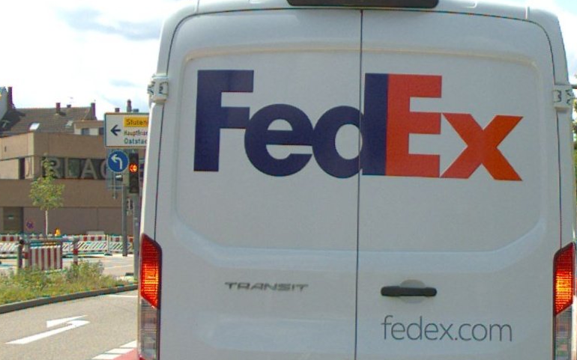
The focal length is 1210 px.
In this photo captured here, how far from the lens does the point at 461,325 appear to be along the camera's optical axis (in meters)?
5.07

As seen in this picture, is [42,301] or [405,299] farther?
[42,301]

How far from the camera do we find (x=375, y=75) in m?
5.22

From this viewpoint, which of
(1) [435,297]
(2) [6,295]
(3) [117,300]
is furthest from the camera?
(3) [117,300]

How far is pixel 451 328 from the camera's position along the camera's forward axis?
5083 mm

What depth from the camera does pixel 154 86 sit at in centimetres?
527

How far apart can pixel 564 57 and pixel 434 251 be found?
0.98m

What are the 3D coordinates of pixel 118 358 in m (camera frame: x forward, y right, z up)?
(14.50, -2.01, -2.01)

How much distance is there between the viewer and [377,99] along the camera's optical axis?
5.21 meters

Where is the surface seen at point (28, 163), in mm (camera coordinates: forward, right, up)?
(81896, -17052, 1008)

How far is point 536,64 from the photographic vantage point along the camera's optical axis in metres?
5.24

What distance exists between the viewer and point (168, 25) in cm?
536

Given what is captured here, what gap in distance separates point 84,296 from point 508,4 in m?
21.2

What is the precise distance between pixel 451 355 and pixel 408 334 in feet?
0.67

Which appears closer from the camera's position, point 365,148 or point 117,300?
point 365,148

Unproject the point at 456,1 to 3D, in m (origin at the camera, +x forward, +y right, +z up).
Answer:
(5.25, 0.73, 0.74)

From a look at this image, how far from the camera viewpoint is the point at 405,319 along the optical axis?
511cm

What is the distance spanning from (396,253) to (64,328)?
44.7 ft

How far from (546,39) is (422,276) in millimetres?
1131

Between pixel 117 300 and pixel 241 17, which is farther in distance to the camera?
pixel 117 300

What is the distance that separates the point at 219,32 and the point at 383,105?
0.80 meters

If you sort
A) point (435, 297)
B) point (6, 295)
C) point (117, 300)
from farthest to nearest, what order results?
point (117, 300), point (6, 295), point (435, 297)

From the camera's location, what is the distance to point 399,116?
5180 mm
